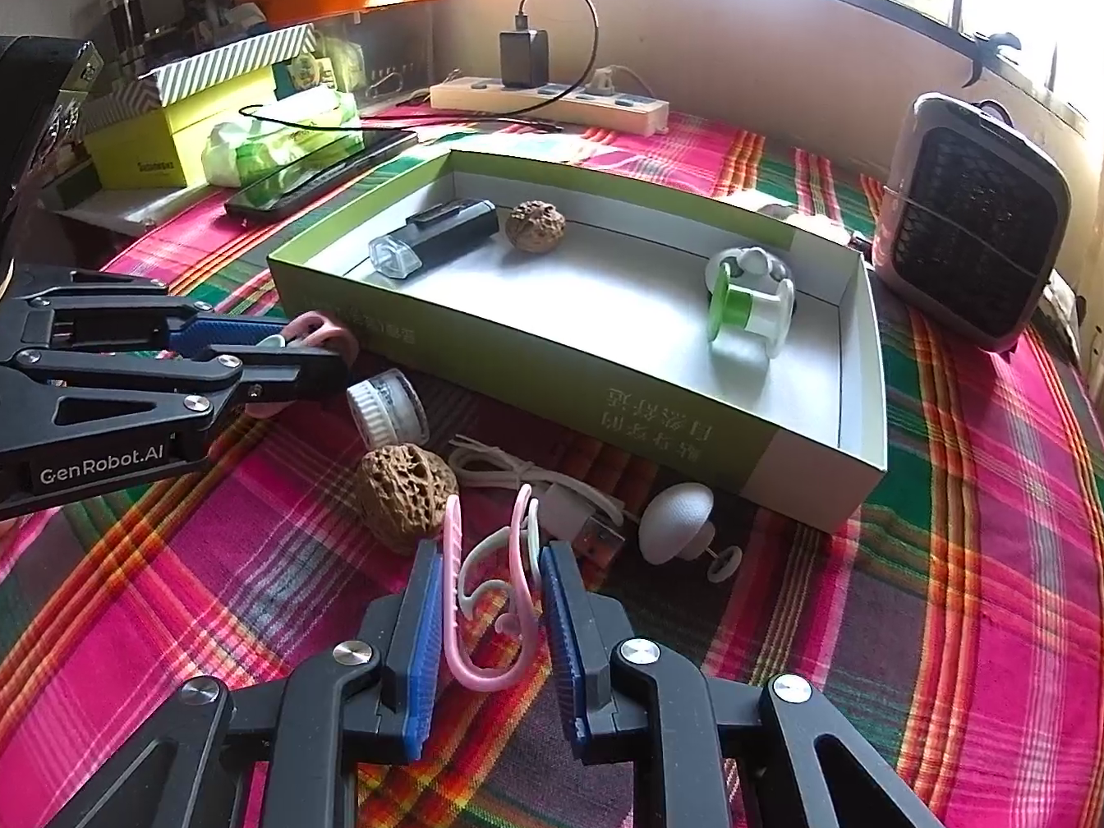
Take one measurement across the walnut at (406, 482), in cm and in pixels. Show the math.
Actual size: about 2.7 cm
Opposite edges: (378, 538), (423, 449)
Apparent size = sqrt((423 - 378)^2 + (538 - 449)^2) = 100 px
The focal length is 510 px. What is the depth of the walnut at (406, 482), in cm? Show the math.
Distance from the camera = focal length * actual size / apparent size = 510 * 2.7 / 100 = 13.8 cm
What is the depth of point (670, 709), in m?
0.064
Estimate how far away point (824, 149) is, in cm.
41.1
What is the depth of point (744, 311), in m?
0.177
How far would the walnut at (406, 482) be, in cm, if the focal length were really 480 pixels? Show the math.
Distance from the camera = focal length * actual size / apparent size = 480 * 2.7 / 100 = 13.0 cm
